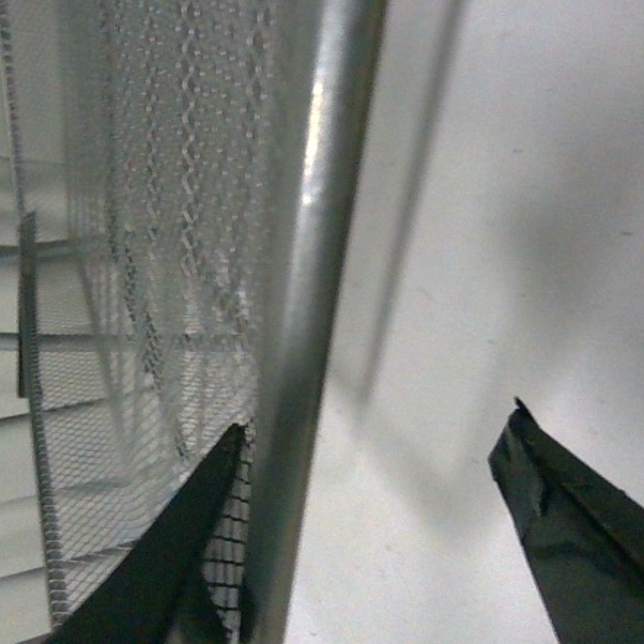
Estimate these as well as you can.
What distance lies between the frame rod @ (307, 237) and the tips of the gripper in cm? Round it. 4 cm.
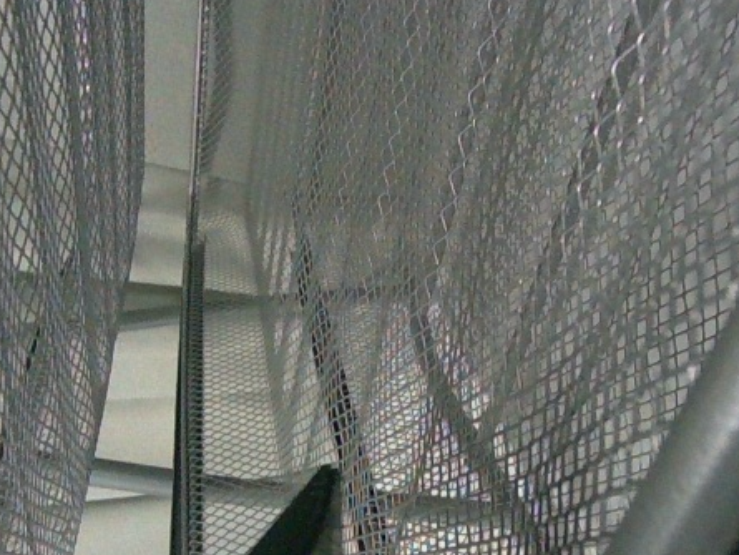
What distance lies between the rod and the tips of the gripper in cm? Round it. 4 cm.
